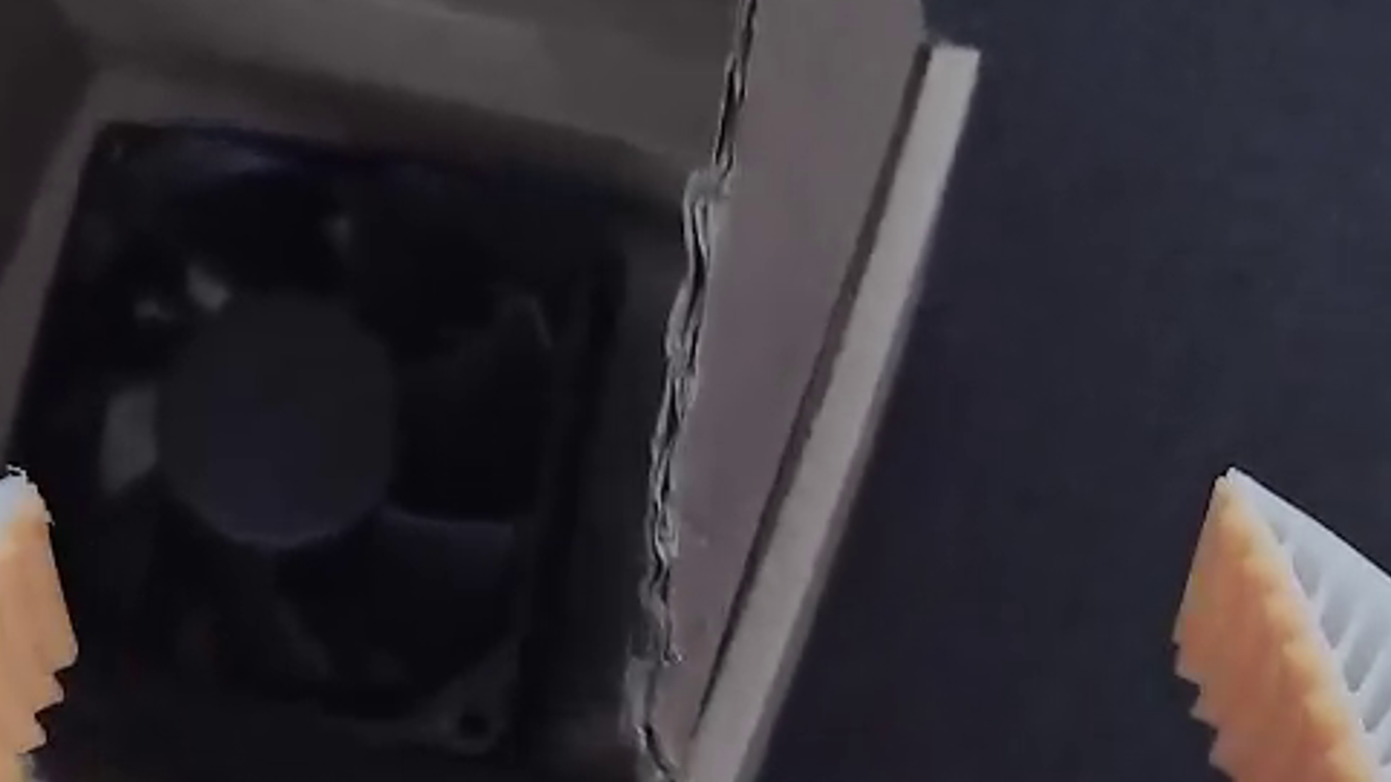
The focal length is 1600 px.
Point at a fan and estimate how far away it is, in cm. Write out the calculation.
Pixel: (341, 434)
Edge pixels: (233, 687), (369, 159)
Apparent size = sqrt((369 - 233)^2 + (687 - 159)^2) = 545 px
Real size ≈ 9.5 cm
Distance from the camera = focal length * real size / apparent size = 1600 * 9.5 / 545 = 27.9 cm
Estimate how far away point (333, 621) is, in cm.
25.1
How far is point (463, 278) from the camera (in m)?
0.276
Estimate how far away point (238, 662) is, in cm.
25.2
